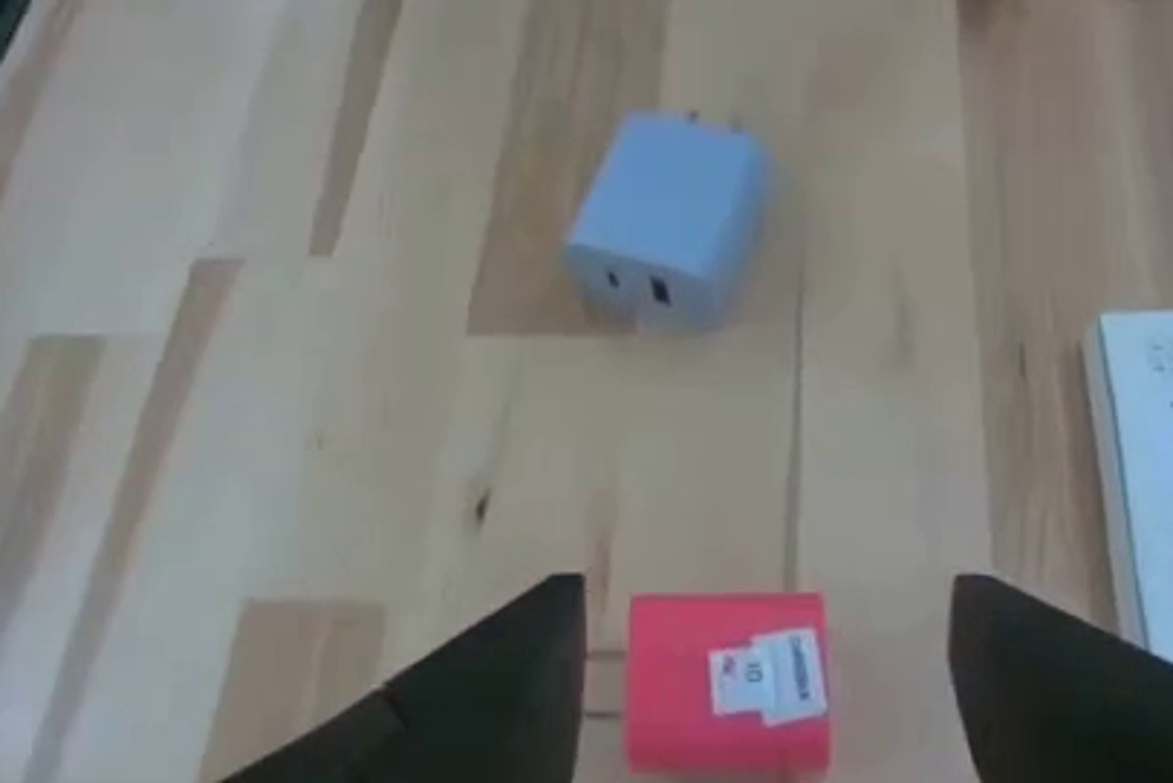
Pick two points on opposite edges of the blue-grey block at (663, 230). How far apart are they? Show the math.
Actual size ~ 5.0 cm
Endpoints: (635, 315), (699, 123)
Apparent size = sqrt((699 - 635)**2 + (315 - 123)**2) = 202 px
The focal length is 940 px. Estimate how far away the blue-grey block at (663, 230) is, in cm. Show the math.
Distance from the camera = focal length * actual size / apparent size = 940 * 5.0 / 202 = 23.3 cm
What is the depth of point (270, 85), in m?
0.295
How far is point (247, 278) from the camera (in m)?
0.263
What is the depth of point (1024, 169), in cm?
25.0
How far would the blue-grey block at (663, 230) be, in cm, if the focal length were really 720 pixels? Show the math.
Distance from the camera = focal length * actual size / apparent size = 720 * 5.0 / 202 = 17.8 cm
